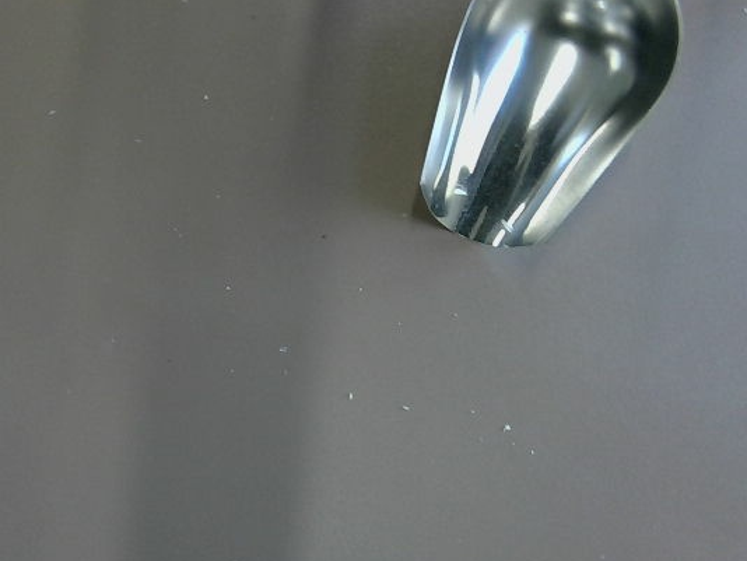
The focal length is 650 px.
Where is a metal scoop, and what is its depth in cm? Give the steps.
Location: (549, 94)
Opposite edges: (460, 30), (656, 101)
Size in the image = sqrt((656 - 460)^2 + (101 - 30)^2) = 208 px
True size ≈ 9.7 cm
Distance from the camera = focal length * true size / size in the image = 650 * 9.7 / 208 = 30.3 cm
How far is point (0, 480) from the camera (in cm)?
34.7
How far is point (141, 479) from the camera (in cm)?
34.3
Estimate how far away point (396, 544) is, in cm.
33.5
